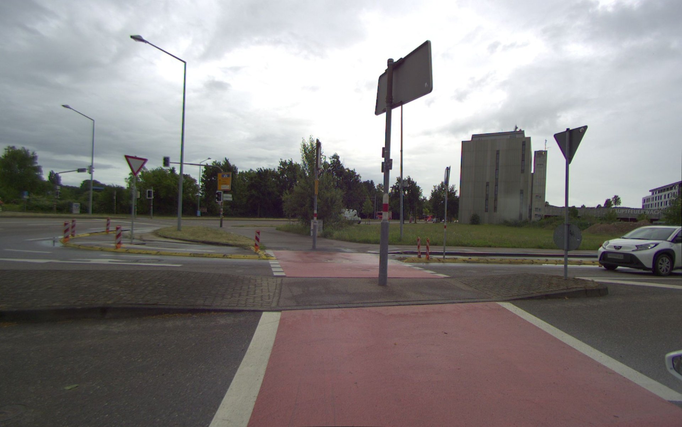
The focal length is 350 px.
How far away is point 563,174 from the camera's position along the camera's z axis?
783 cm

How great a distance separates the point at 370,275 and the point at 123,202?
6241cm

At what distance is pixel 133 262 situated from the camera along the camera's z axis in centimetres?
796

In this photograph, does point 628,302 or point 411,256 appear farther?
point 411,256

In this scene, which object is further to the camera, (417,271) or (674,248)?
(674,248)

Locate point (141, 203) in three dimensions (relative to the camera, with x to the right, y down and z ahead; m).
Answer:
(-33.79, -2.04, 58.33)

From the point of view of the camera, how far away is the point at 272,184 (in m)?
76.6

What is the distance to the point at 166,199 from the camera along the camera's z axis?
63.7 meters

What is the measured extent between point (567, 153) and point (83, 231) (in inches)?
730

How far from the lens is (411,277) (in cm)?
740

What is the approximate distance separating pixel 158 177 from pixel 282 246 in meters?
52.9

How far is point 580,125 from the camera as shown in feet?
24.7

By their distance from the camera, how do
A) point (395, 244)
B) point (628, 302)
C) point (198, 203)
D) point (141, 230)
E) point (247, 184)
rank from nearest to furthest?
point (628, 302) → point (395, 244) → point (141, 230) → point (198, 203) → point (247, 184)

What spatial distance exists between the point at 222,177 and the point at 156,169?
32.9m

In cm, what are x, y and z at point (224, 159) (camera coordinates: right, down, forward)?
(-2243, -1022, 6571)

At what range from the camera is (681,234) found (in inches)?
424

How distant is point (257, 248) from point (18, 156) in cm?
8293

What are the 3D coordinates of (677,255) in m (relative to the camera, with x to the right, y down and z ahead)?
(10.13, 1.14, 10.60)

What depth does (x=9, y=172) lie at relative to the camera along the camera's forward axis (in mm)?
66378

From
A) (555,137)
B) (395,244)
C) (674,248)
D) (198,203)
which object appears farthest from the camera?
(198,203)

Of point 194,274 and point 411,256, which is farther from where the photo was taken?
point 411,256

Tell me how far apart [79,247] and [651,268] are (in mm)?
17614

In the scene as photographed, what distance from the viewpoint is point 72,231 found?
48.8 feet
